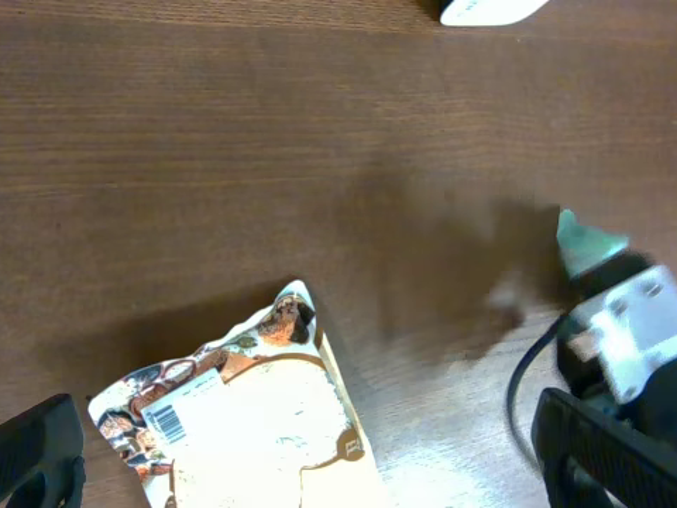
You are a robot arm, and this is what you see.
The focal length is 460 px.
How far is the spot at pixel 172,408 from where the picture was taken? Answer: 10.5 inches.
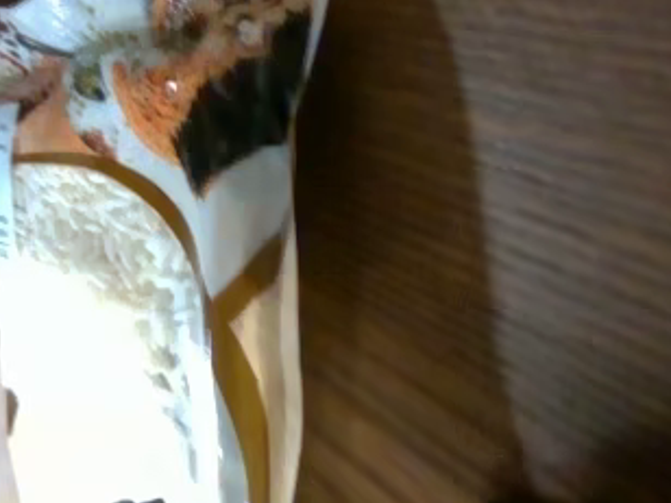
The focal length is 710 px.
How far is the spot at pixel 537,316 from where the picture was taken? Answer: 3.4 inches.
